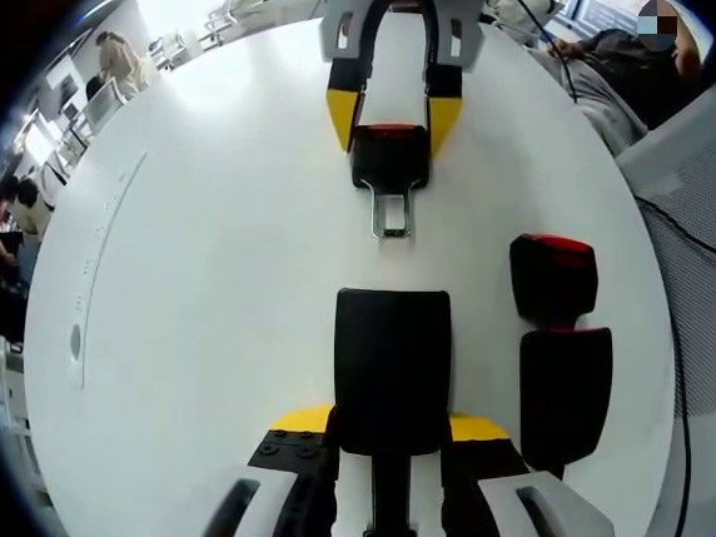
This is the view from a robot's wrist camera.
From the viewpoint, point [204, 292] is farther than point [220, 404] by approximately 2.8 cm.
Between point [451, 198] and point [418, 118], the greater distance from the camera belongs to point [418, 118].
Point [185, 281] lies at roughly 15.9 cm from the camera.
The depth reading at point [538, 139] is 17.9 cm.
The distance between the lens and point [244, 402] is 12.6 cm.
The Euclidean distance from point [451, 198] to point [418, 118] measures 8.8 cm.
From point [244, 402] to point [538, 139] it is 30.3 cm.
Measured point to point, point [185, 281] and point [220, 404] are 8.8 cm apart.
